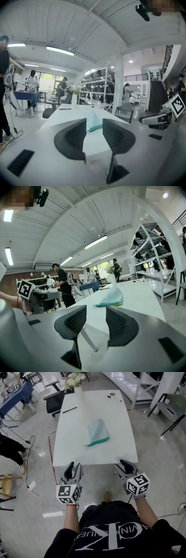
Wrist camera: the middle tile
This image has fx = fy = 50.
- pixel x=76, y=265 vs the pouch @ x=110, y=297 nearer: pouch @ x=110, y=297
- pixel x=70, y=260 z-depth (m): 4.18
- pixel x=84, y=269 camera range (m): 5.08
